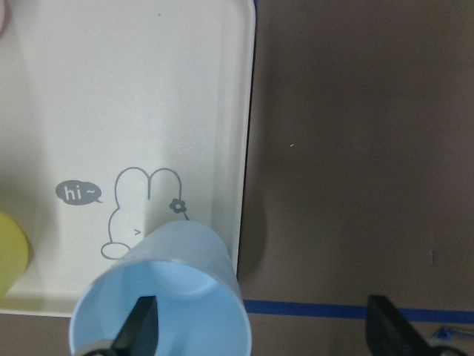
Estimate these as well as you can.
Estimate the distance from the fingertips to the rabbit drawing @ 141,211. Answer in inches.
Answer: 4.1in
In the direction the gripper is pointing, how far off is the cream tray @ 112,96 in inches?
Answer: 2.3in
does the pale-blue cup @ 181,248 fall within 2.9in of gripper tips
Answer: Yep
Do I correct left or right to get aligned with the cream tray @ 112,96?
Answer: Left
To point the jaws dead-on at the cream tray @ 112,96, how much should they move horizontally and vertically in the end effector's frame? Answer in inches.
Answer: Left by 3.5in and up by 4.0in
